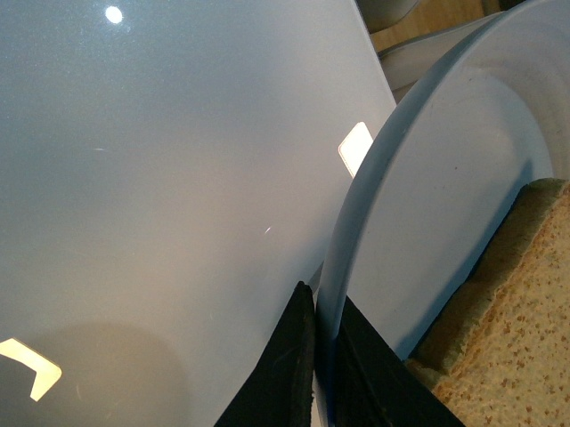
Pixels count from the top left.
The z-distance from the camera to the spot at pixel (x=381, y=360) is 0.071 m.
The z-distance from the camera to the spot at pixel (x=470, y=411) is 0.121 m.
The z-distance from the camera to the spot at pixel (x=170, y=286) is 0.374 m.
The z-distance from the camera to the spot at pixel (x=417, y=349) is 0.132 m.
